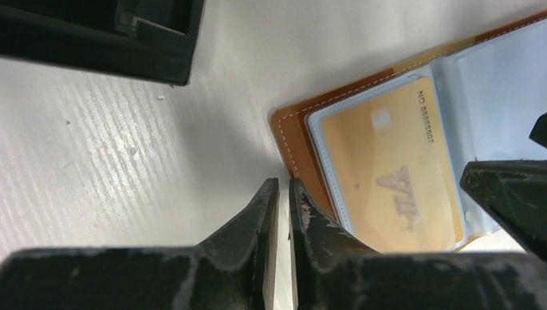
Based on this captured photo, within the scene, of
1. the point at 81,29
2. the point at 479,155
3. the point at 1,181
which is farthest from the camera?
the point at 479,155

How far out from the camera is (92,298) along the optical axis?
0.032 m

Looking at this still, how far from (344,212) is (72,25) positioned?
0.118m

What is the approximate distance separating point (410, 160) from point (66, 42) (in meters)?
0.132

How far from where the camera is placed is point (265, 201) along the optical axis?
0.371 ft

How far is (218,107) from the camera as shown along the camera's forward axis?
13.8 centimetres

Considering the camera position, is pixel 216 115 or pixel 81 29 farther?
pixel 216 115

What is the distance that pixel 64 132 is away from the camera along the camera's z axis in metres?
0.129

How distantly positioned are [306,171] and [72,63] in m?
0.095

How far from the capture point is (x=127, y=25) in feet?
0.280

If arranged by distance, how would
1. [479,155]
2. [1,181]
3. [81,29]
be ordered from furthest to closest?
[479,155], [1,181], [81,29]

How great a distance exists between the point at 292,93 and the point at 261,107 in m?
0.014

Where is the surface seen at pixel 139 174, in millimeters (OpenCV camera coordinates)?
(-53, 8, 138)

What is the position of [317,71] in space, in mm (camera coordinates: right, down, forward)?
(19, -35, 142)

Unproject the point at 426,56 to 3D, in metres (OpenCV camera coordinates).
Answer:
(0.068, -0.044, 0.149)

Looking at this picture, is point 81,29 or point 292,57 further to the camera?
point 292,57

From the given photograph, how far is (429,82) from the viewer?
14.3cm

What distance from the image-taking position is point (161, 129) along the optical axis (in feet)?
0.445

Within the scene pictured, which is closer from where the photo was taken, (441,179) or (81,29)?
(81,29)

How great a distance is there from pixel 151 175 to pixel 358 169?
85mm

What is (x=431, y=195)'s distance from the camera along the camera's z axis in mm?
157

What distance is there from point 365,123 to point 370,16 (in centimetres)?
4.5

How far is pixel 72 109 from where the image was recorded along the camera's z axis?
0.420ft
